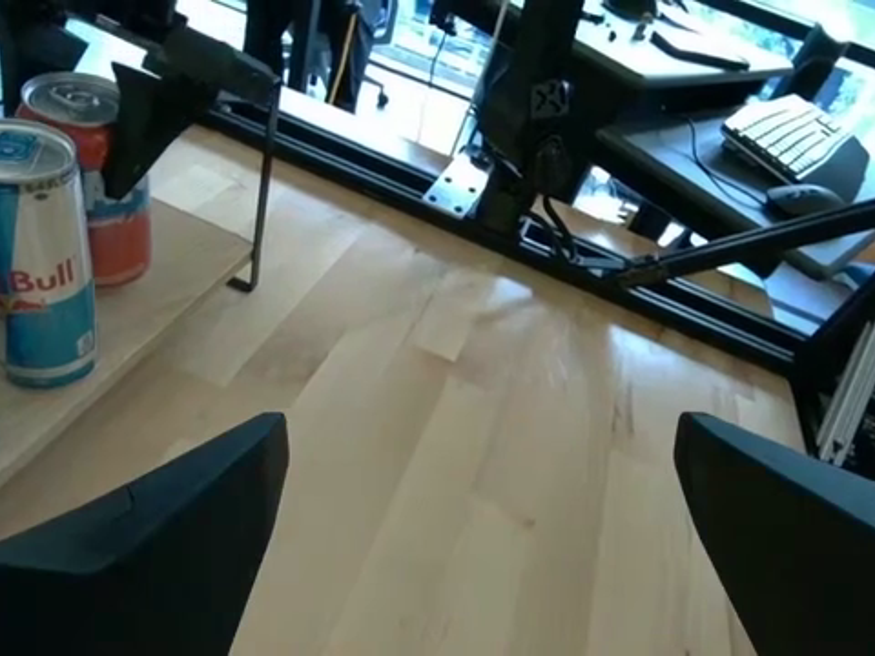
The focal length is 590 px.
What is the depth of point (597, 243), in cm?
71.0
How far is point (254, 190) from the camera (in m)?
0.605
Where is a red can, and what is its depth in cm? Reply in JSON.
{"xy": [70, 99], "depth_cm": 31.8}
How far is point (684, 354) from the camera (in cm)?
59.7
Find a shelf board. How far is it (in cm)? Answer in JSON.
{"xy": [199, 252], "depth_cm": 44.5}
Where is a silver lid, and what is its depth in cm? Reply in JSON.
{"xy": [11, 152], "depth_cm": 25.2}
